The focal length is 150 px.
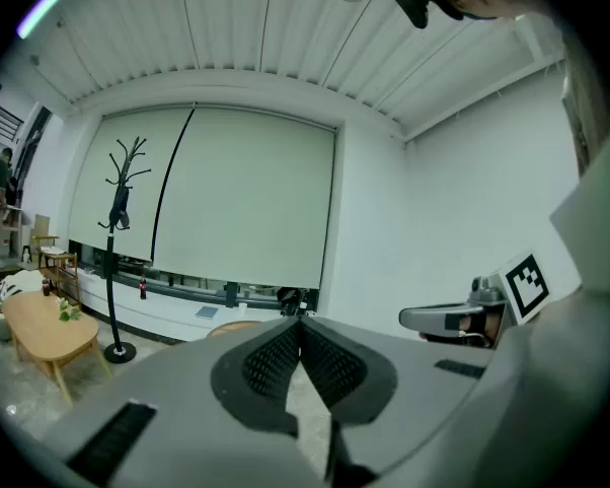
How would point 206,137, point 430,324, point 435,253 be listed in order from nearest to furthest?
1. point 430,324
2. point 206,137
3. point 435,253

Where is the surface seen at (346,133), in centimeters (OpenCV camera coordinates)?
(47.3, -125.3, 149.0)

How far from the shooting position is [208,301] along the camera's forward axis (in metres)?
1.360

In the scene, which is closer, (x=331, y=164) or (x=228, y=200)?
(x=228, y=200)

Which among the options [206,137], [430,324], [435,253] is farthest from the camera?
[435,253]

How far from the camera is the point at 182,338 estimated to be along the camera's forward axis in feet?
3.375

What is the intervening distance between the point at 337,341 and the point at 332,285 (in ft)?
4.605

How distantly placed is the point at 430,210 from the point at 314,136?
1.621 meters

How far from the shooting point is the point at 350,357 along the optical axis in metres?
0.062

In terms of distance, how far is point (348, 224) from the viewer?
1.464 meters

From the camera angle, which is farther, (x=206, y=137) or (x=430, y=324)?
(x=206, y=137)

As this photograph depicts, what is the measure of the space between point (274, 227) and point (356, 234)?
0.814m

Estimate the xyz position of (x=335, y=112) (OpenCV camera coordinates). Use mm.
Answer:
(370, -1529, 1437)

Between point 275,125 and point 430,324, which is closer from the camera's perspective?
point 430,324

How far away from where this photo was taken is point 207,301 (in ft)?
4.455

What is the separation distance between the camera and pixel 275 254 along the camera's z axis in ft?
4.797

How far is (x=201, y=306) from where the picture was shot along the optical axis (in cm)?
125.0

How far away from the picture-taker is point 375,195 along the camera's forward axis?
157.2 centimetres

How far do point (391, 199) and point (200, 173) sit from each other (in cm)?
210.2

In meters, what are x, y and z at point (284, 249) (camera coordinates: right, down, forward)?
(-0.204, 0.050, 1.488)

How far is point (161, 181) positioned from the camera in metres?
1.133

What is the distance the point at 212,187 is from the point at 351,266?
1.564 metres

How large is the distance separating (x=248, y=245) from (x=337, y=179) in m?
1.143
